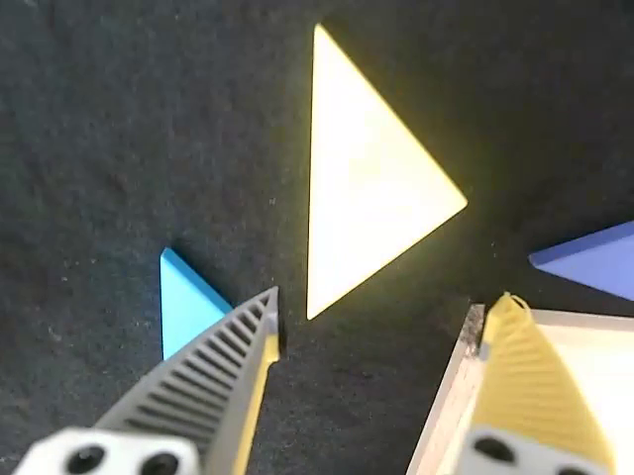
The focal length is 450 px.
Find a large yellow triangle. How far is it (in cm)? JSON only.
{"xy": [367, 189], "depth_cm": 13.4}
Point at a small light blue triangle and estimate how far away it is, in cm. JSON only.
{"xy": [189, 308], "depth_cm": 15.2}
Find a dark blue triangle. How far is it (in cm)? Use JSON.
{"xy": [594, 261], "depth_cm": 14.2}
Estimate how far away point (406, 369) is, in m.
0.17
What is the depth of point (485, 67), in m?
0.12
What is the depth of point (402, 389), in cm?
18.0
